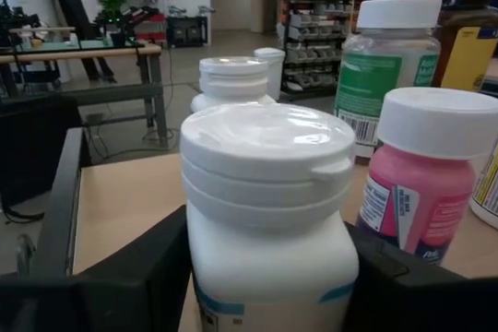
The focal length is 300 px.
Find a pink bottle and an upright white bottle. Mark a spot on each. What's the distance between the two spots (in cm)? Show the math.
Pink bottle: pixel (420, 181), depth ≈ 11.1 cm
Upright white bottle: pixel (268, 222), depth ≈ 6.2 cm
Difference in the image plane ≈ 6.5 cm
Depth difference = 11.1 - 6.2 = 4.9 cm
Total distance = √(difference in the image plane² + depth difference²) = √(6.5² + 4.9²) = 8.1 cm
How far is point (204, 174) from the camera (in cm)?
6.4
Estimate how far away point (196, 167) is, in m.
0.07
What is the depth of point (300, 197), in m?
0.06
